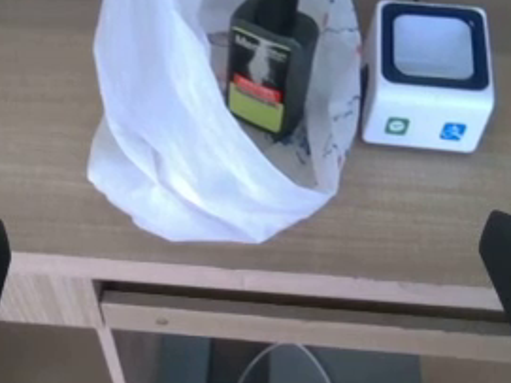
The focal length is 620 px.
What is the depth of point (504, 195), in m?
0.489
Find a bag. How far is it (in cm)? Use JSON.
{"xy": [185, 138], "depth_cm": 38.2}
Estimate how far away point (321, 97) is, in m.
0.485
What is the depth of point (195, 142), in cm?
37.7
